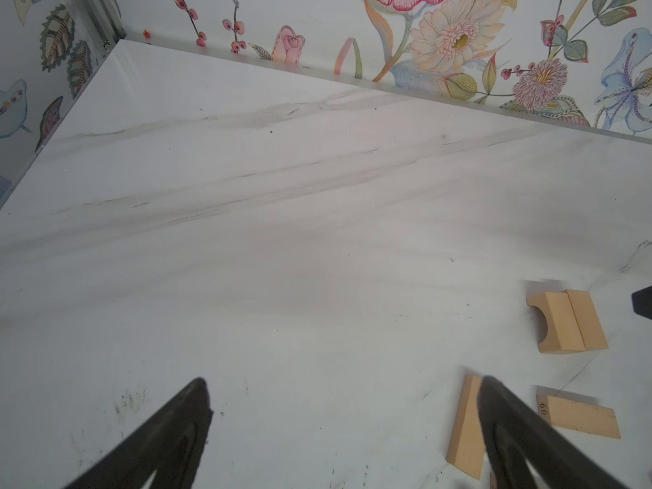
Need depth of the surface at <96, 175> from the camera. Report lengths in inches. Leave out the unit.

13

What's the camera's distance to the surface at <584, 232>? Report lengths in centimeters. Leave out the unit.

37

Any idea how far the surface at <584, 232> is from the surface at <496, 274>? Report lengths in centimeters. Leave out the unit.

18

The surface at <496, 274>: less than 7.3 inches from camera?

No

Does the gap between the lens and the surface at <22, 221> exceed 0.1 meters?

Yes

